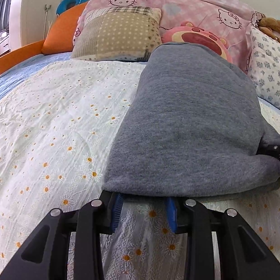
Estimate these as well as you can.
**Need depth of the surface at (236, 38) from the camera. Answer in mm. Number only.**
469

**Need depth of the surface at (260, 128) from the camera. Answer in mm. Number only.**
115

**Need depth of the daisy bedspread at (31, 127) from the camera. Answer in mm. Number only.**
172

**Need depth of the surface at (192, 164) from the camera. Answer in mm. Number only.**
94

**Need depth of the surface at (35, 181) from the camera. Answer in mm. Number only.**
108

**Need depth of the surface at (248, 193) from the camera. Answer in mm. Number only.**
107

